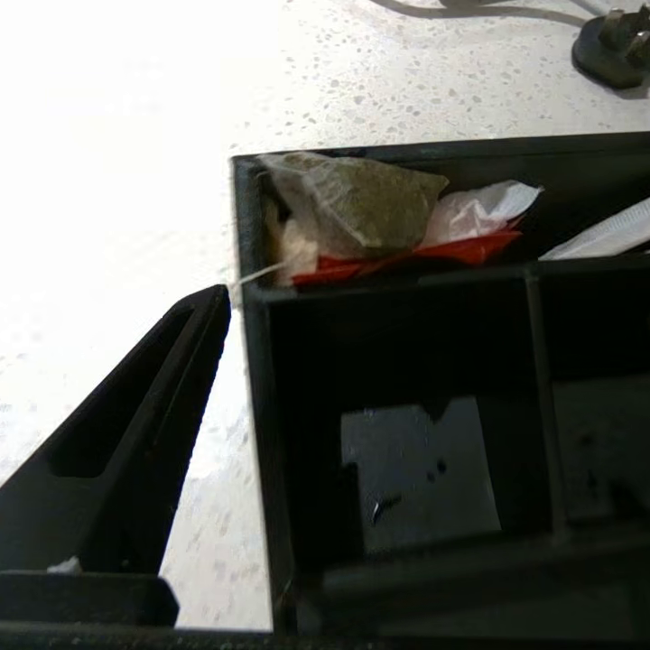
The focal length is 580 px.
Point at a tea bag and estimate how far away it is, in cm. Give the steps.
Location: (357, 204)
Endpoints: (343, 259), (354, 158)
Size in pixels = sqrt((354 - 343)^2 + (259 - 158)^2) = 102 px
Real size: about 2.6 cm
Distance from the camera = focal length * real size / size in pixels = 580 * 2.6 / 102 = 14.8 cm
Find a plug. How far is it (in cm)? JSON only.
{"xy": [615, 41], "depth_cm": 27.7}
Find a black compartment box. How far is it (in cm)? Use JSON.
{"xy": [394, 452], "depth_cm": 22.0}
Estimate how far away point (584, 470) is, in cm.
22.7
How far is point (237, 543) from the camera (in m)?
0.209
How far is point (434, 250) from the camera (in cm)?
15.9
